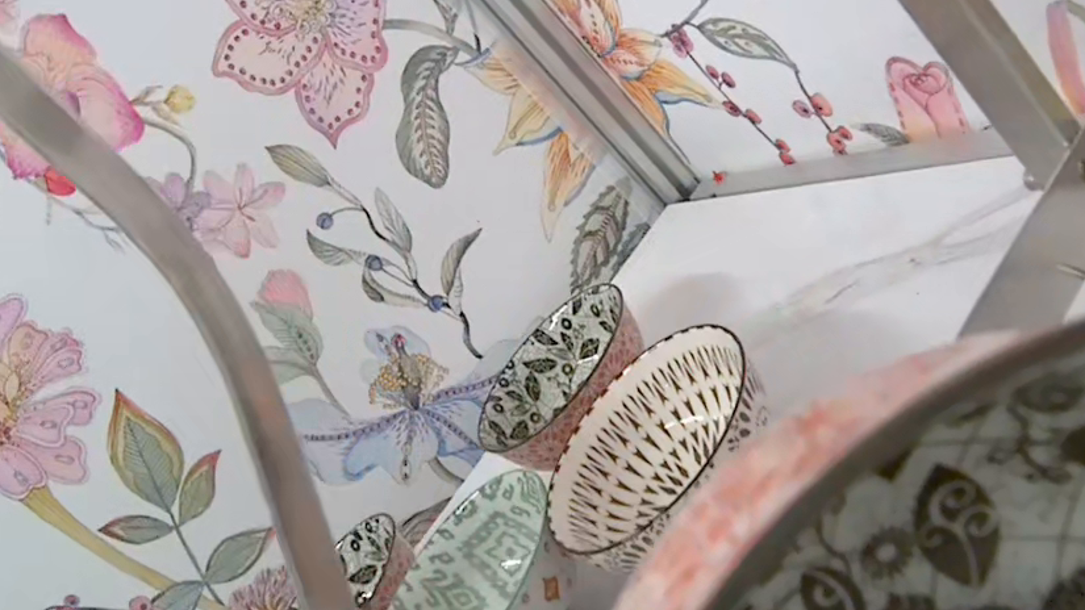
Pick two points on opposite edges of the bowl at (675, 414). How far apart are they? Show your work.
Actual size ≈ 11.5 cm
Opposite edges: (561, 547), (738, 341)
Apparent size = √((738 - 561)² + (547 - 341)²) = 272 px
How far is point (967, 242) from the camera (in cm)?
40.6
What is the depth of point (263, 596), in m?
0.66
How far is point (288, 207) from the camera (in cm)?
66.3
